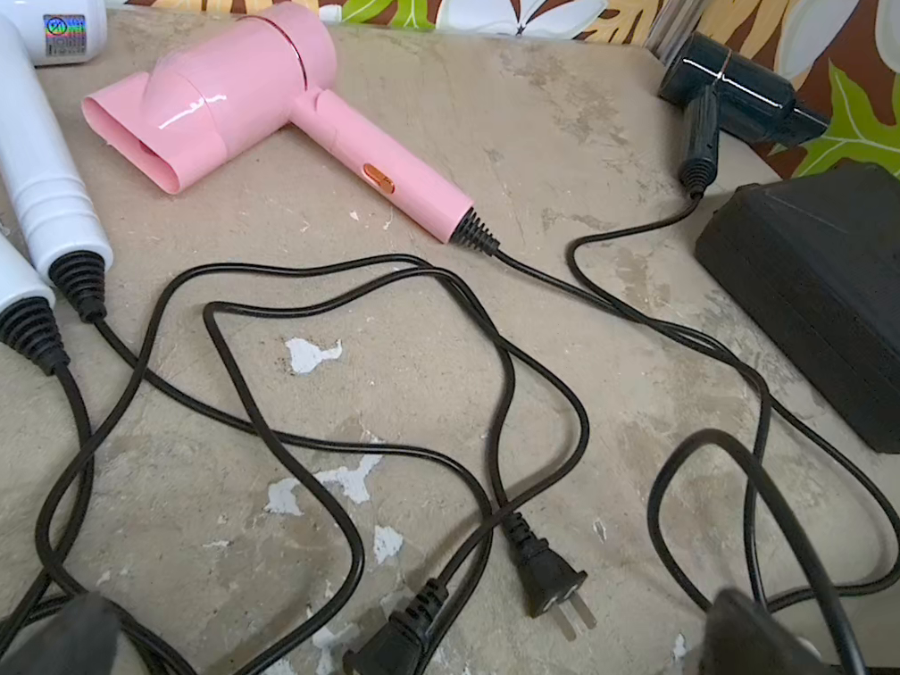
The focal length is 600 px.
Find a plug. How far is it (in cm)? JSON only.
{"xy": [381, 670], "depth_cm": 21.9}
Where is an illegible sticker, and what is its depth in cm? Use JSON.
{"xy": [66, 26], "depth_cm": 36.6}
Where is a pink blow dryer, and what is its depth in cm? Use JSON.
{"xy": [220, 93], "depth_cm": 34.5}
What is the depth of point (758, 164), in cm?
62.6
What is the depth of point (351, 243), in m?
0.378
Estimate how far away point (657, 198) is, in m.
0.523
